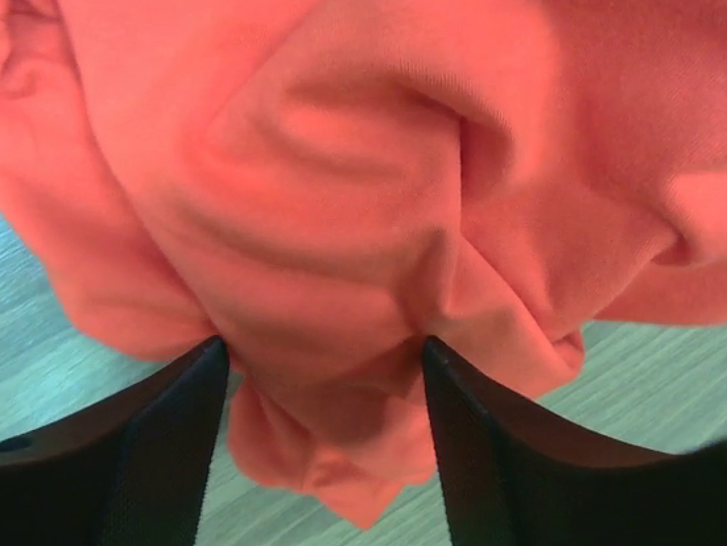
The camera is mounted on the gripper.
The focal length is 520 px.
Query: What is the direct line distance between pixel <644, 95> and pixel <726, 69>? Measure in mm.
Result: The Euclidean distance from pixel <644, 95> to pixel <726, 69> measures 14 mm.
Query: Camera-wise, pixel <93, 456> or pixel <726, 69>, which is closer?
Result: Between pixel <93, 456> and pixel <726, 69>, the one more in the foreground is pixel <93, 456>.
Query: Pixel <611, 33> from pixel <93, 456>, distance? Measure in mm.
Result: Going straight from pixel <611, 33> to pixel <93, 456> covers 121 mm.
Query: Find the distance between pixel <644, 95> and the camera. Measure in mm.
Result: The camera is separated from pixel <644, 95> by 110 mm.
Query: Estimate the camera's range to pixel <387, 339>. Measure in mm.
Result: The depth of pixel <387, 339> is 139 mm.
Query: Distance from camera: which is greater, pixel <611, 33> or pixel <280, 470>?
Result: Seen from the camera, of pixel <611, 33> and pixel <280, 470> the further one is pixel <280, 470>.
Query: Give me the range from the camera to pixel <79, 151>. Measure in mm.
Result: The camera depth at pixel <79, 151> is 120 mm.
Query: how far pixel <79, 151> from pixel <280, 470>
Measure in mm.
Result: The real-world distance between pixel <79, 151> and pixel <280, 470> is approximately 106 mm.
